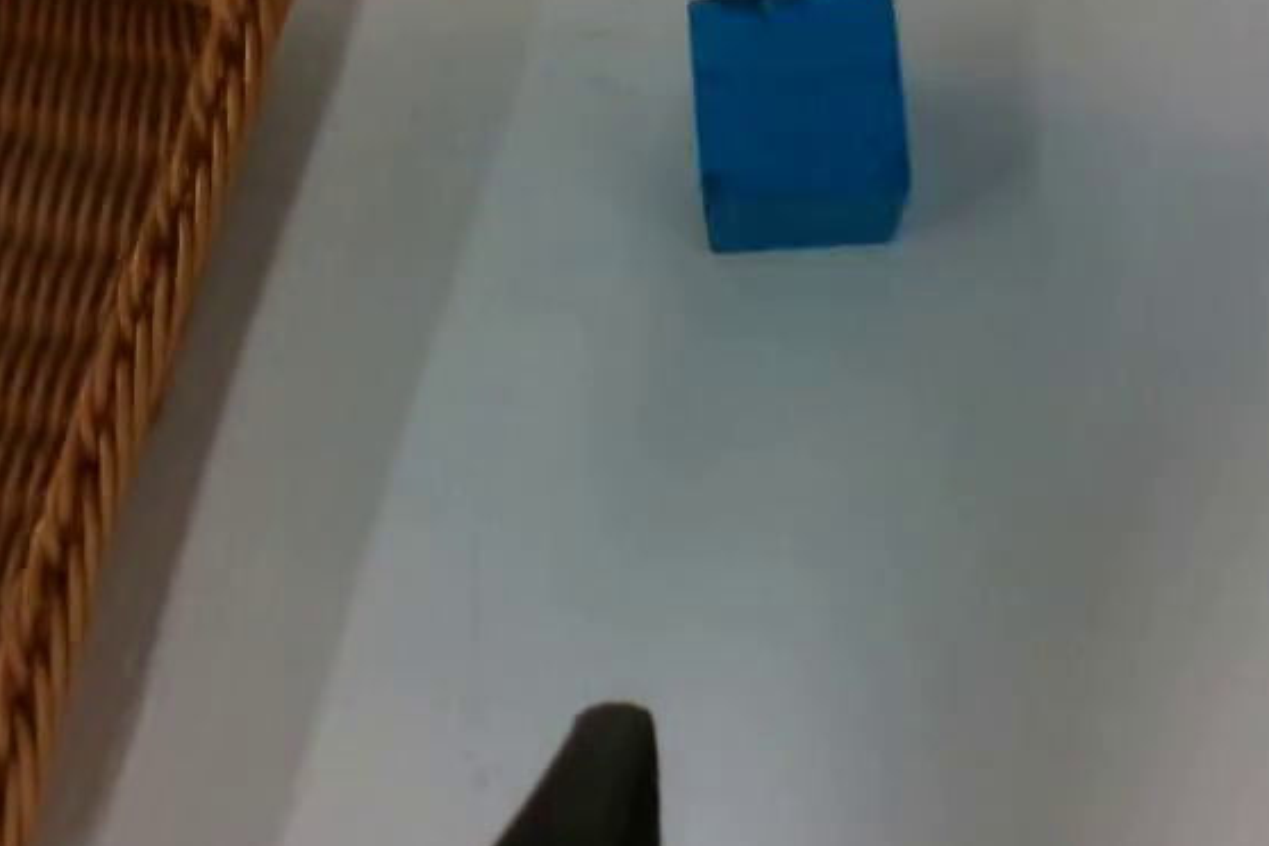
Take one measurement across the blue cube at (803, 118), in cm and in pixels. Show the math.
Real size ~ 5.0 cm
Edge pixels: (696, 126), (903, 112)
Size in pixels = sqrt((903 - 696)**2 + (126 - 112)**2) = 207 px
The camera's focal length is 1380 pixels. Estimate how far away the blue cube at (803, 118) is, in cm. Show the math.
Depth = focal length * real size / size in pixels = 1380 * 5.0 / 207 = 33.3 cm
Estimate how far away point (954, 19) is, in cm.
39.2
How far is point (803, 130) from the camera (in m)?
0.336
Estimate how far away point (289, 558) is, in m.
0.371
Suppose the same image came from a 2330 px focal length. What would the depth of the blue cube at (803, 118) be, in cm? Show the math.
Depth = focal length * real size / size in pixels = 2330 * 5.0 / 207 = 56.3 cm
